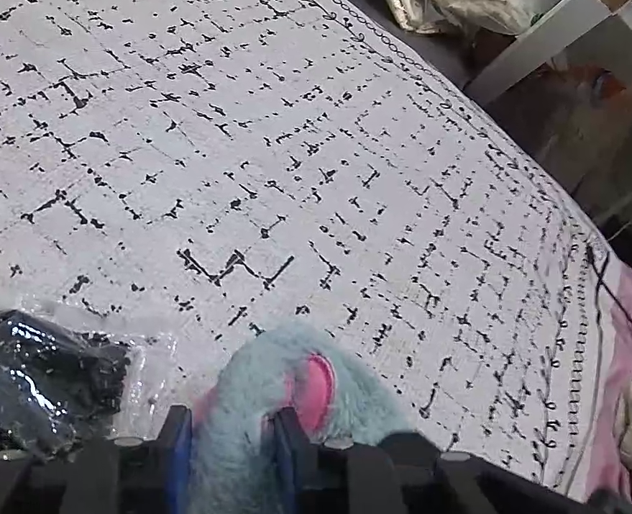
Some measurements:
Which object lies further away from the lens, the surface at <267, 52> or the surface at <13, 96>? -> the surface at <267, 52>
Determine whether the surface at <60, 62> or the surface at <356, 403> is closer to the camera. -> the surface at <356, 403>
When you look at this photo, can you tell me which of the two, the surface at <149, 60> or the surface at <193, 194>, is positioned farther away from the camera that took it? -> the surface at <149, 60>
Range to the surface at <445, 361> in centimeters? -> 28.0 centimeters
